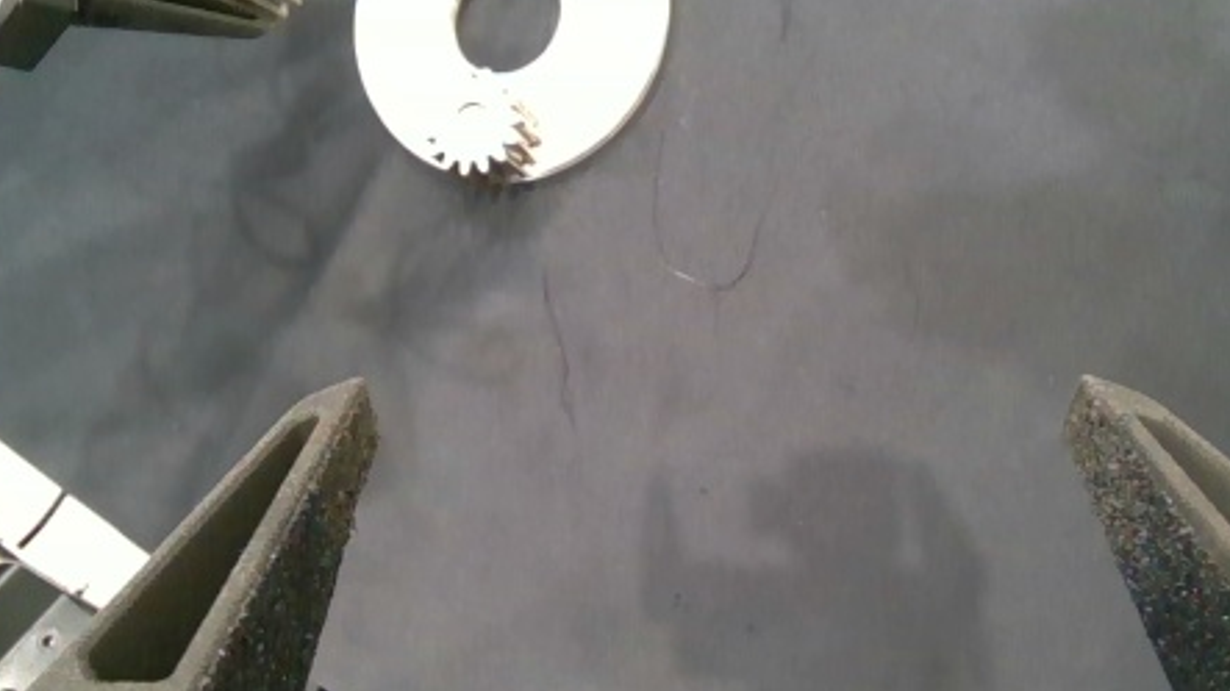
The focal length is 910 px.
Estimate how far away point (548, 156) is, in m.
0.37
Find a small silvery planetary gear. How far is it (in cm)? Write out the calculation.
Pixel: (487, 140)
Opposite edges: (454, 112), (530, 162)
Size in pixels = √((530 - 454)² + (162 - 112)²) = 91 px
Physical size ≈ 3.6 cm
Distance = focal length × physical size / size in pixels = 910 × 3.6 / 91 = 36.0 cm
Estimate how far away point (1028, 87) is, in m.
0.34
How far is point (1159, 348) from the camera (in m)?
0.33
